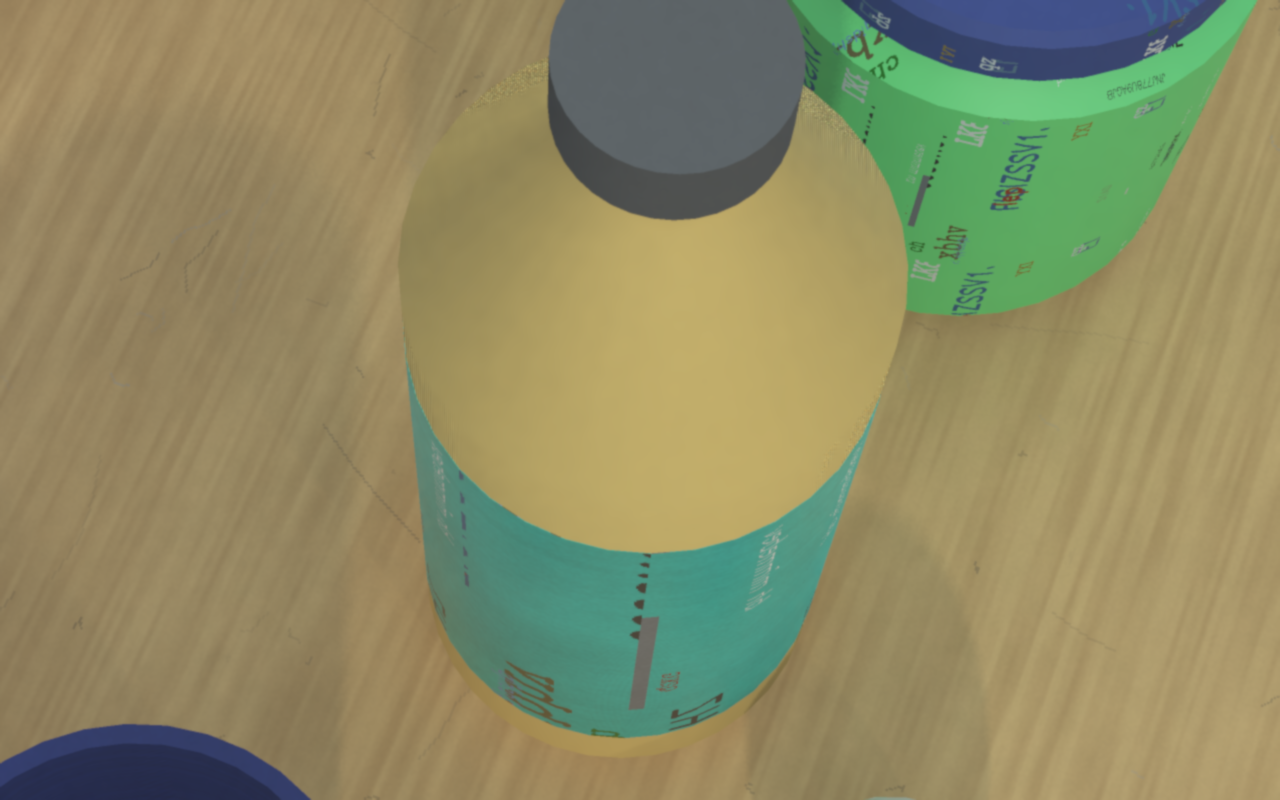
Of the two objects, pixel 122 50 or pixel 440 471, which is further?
pixel 122 50

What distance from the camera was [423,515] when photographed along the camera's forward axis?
47.0cm

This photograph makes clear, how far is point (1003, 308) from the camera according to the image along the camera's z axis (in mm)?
541

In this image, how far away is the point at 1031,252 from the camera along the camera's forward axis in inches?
20.37

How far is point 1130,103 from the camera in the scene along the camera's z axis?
46.7cm

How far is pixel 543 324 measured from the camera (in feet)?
1.212

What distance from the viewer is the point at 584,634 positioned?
0.445 meters

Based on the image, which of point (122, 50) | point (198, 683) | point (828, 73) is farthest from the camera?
point (122, 50)

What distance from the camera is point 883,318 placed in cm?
38.9

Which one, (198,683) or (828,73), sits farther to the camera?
(198,683)

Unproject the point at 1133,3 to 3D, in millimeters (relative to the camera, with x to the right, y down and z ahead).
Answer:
(76, -61, 450)

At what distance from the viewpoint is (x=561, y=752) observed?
0.516m

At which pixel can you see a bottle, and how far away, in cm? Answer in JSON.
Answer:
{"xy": [642, 367], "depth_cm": 36.8}

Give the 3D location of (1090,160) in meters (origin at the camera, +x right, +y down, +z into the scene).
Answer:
(0.075, -0.040, 0.484)

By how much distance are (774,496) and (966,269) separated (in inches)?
5.49

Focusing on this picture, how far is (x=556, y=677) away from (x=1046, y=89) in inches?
4.85

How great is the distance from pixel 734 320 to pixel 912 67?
0.112 metres

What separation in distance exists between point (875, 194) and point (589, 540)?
2.43 inches
